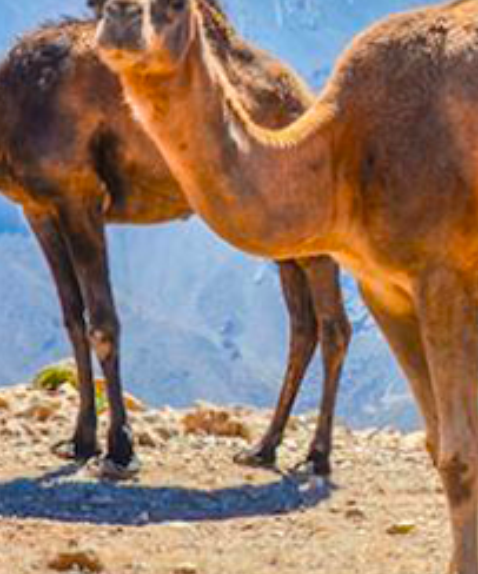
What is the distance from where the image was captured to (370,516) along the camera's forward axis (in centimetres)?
1682

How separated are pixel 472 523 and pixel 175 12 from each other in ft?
11.5

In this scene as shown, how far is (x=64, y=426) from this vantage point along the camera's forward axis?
69.4 ft

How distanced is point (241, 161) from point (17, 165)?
8.34 m

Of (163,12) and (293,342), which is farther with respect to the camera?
(293,342)

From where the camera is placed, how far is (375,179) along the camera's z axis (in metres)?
11.8

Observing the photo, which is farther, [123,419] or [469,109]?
[123,419]

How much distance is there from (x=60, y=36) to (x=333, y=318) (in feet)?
12.9

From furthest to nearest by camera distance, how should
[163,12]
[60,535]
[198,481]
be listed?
[198,481] > [60,535] > [163,12]

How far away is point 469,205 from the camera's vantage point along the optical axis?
38.4ft

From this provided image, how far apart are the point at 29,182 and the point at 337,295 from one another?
3.26 meters

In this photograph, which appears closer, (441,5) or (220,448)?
(441,5)

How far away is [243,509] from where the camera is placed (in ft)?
56.5

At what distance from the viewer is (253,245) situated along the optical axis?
11.6 metres

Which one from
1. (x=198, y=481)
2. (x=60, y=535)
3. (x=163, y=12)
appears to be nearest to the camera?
(x=163, y=12)

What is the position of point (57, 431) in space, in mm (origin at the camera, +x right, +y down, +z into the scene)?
(-1881, 1498, 20819)

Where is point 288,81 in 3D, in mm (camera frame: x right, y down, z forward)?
(467, -1947, 18757)

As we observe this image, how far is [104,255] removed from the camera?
19.2m

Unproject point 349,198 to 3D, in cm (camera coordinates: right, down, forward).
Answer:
(67, -53, 1197)

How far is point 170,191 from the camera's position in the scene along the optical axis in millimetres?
19285

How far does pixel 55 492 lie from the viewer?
17.2 meters

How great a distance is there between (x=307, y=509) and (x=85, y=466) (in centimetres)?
255

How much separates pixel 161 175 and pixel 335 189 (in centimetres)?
762
